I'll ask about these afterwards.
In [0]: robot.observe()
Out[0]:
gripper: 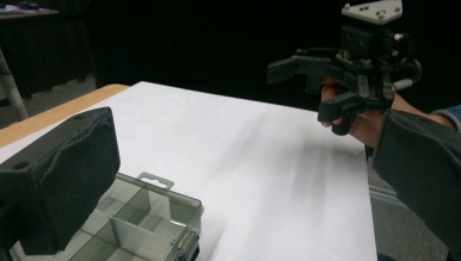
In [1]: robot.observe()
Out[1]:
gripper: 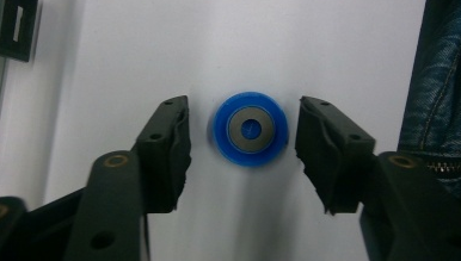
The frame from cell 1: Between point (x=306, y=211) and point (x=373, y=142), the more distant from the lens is point (x=306, y=211).
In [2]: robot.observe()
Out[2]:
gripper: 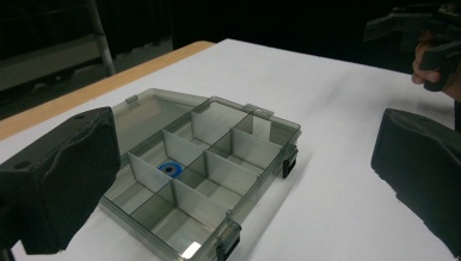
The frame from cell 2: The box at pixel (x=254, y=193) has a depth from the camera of 23 centimeters.
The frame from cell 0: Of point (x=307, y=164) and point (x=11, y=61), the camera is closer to point (x=307, y=164).
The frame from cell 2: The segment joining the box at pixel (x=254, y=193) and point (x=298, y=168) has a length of 9 centimeters.
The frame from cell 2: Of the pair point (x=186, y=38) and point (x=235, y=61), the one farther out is point (x=186, y=38).
